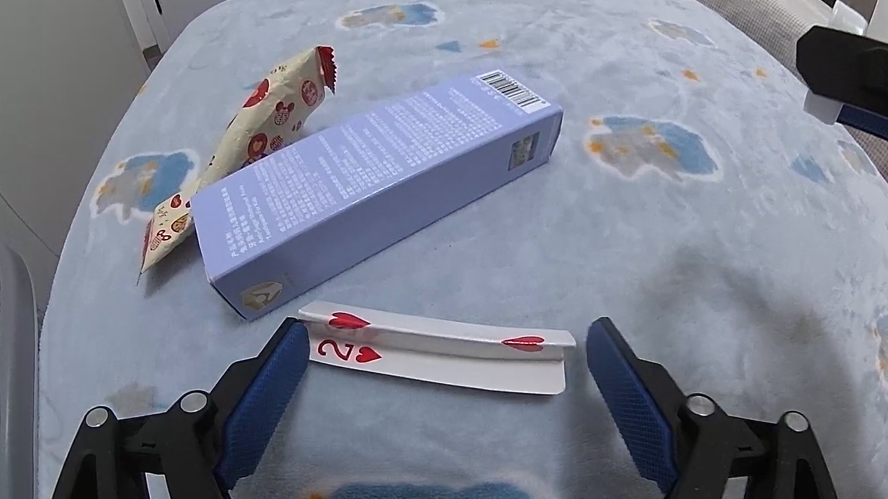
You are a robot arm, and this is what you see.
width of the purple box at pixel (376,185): 5.2 centimeters.
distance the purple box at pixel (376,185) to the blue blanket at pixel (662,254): 11.9 centimeters.
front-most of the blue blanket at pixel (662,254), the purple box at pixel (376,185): The purple box.
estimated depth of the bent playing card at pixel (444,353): 11.7 centimeters.
